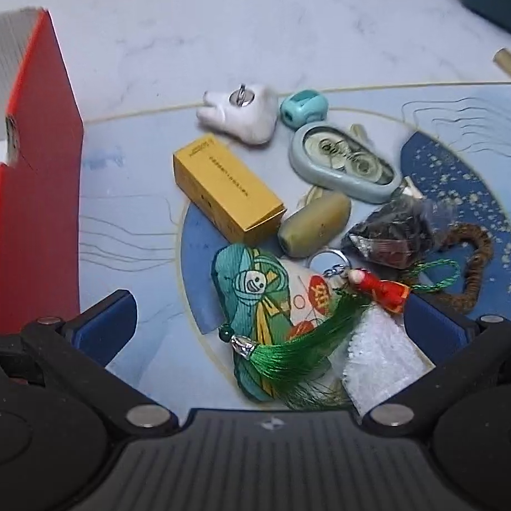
Teleop here, how wide is the cardboard box at 246,211 so I can set the jaws, in cm? A rough figure will do. Digits only.
Answer:
4
Longest visible extent of the cardboard box at 246,211, in cm? A rough figure will do. Digits only.
Answer:
8
